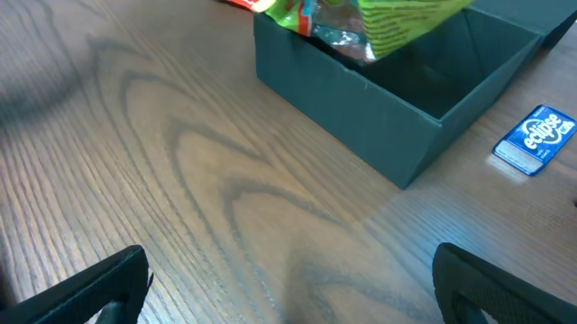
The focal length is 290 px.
Depth of the spot at pixel (289, 137) from the viewer (cm)? Don't use digits. Answer: Twenty-nine centimetres
How far is the counter at (136, 135) located from the spot at pixel (302, 90) (cm)? Don't use digits. Answer: Seventeen centimetres
The counter at (136, 135) and the spot at pixel (390, 103): which of them is farther from the lens? Answer: The counter at (136, 135)
Camera-wise, the spot at pixel (215, 241) or the spot at pixel (156, 96), which is closer? Answer: The spot at pixel (215, 241)
What's the distance to the spot at pixel (302, 90) from the camera position (cm)? Don't use digits. Answer: Twenty-eight centimetres
the depth at the spot at pixel (66, 49) (cm)? Don't use digits. Answer: Thirty-seven centimetres
what's the real distance the spot at pixel (66, 49) to the spot at pixel (289, 137)
Measure in cm. Don't use digits. Answer: Thirty-two centimetres
what is distance of the spot at pixel (162, 94) to the camera
Measure in cm. Don't use digits. Answer: Thirty-two centimetres
